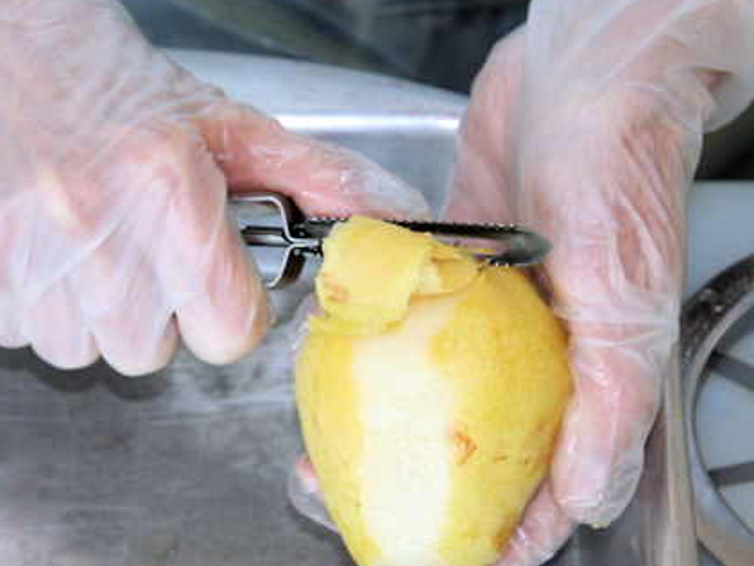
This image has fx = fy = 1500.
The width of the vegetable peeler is 2 centimeters.
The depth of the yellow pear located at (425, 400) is 37 centimeters.
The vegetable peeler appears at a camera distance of 40 centimeters.
